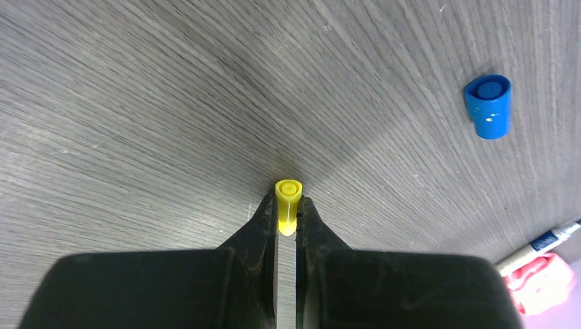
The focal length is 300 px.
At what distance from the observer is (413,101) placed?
129 millimetres

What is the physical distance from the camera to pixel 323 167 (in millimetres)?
145

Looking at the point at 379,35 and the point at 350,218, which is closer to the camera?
the point at 379,35

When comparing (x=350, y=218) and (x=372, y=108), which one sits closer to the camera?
(x=372, y=108)

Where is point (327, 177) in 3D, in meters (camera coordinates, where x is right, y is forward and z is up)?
(0.019, 0.151, -0.006)

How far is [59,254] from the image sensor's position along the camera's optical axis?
0.137 m

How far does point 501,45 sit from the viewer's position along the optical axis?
121 mm

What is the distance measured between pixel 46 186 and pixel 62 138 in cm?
2.5

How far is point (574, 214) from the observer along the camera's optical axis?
0.319 m

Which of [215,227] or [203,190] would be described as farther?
[215,227]

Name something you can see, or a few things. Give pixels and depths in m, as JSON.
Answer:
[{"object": "yellow cap", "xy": [288, 195], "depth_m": 0.136}]

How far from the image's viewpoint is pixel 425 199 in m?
0.198

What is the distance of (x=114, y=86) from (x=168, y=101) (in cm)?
1.6

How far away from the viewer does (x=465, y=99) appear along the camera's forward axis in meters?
0.138

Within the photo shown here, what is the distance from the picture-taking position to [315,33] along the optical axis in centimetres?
9.6

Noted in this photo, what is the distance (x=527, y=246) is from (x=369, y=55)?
379 millimetres

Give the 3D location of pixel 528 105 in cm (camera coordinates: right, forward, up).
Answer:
(12.6, 15.5, 3.2)

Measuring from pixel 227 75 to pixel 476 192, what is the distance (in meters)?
0.199
